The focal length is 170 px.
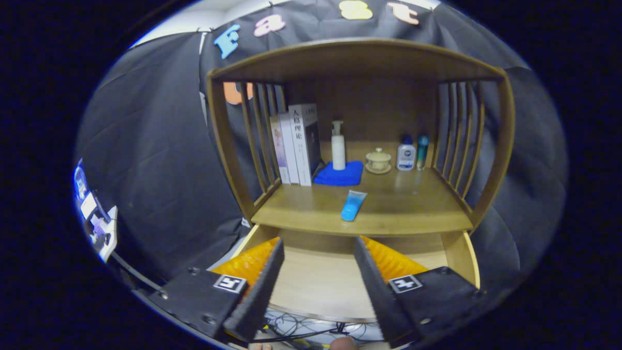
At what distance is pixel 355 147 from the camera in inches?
22.26

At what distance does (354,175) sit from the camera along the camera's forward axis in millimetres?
500

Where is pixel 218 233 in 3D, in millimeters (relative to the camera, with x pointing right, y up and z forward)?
(-752, -534, 1115)

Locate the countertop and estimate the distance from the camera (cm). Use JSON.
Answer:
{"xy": [401, 203], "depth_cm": 35.9}

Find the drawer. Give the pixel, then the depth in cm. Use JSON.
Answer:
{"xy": [318, 280], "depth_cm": 30.6}

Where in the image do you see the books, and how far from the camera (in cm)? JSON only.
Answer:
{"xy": [298, 146], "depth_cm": 45.1}

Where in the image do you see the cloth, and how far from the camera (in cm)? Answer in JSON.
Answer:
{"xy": [342, 174], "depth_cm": 51.3}

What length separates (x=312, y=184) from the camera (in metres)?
0.510

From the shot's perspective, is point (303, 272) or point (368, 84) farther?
point (368, 84)

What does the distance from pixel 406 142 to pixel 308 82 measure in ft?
1.312

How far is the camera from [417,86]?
0.380 metres

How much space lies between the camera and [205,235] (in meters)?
1.040

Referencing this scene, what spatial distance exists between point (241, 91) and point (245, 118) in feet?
0.267

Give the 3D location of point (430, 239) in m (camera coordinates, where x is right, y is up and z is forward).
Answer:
(0.322, -0.206, 0.333)

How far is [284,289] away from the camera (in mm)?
289

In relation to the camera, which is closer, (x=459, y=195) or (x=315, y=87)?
(x=459, y=195)

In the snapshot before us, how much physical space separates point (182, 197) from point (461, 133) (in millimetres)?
1438

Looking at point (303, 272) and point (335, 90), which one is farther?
point (335, 90)

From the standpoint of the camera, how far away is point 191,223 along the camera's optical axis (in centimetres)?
94.8

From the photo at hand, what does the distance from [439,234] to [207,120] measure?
1.336 meters

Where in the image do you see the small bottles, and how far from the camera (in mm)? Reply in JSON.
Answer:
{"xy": [413, 152], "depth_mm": 469}

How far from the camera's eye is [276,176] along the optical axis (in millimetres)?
537
